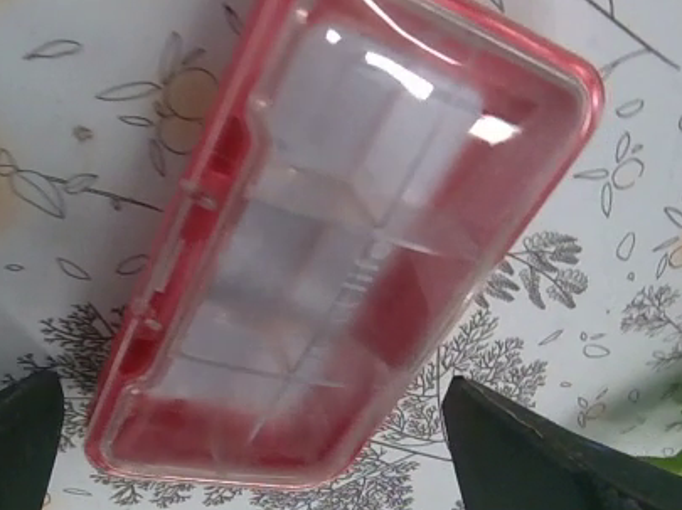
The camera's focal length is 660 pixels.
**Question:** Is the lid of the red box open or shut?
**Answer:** Shut

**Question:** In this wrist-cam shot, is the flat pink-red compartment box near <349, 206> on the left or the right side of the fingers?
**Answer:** Right

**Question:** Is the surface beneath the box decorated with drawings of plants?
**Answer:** Yes, the surface is decorated with drawings of leaves and branches.

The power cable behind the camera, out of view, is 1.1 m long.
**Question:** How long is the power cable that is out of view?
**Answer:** The power cable is 1.1 m long.

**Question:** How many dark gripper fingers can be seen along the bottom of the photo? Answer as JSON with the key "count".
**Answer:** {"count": 2}

